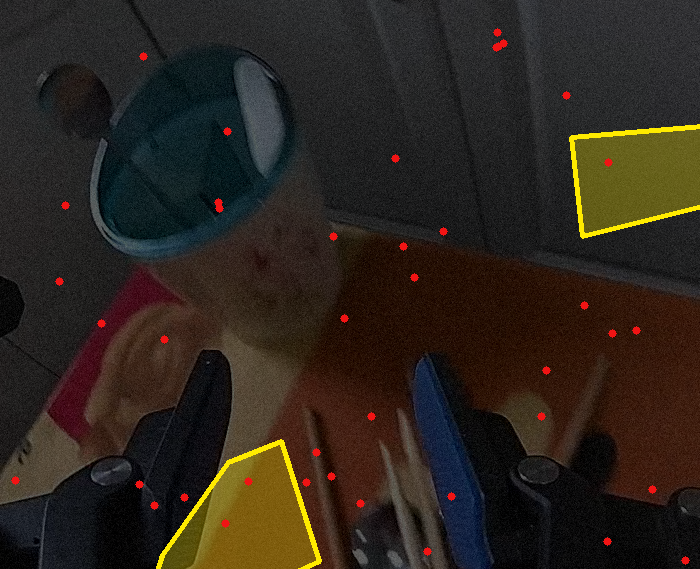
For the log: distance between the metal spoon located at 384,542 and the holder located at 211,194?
21.5 centimeters
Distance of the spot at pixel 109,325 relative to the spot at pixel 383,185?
49.0 centimeters
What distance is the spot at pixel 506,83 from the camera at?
52.3 centimeters
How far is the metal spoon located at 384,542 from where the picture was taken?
23.3 centimeters
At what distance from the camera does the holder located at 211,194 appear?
31.2 centimeters
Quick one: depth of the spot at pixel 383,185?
78.1 centimeters
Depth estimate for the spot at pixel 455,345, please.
29.8 centimeters
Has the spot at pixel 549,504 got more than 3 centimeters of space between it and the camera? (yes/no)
yes
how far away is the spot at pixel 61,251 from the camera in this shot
68.8 centimeters
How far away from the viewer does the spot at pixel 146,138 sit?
30.2 centimeters
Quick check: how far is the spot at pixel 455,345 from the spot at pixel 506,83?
34.6 centimeters
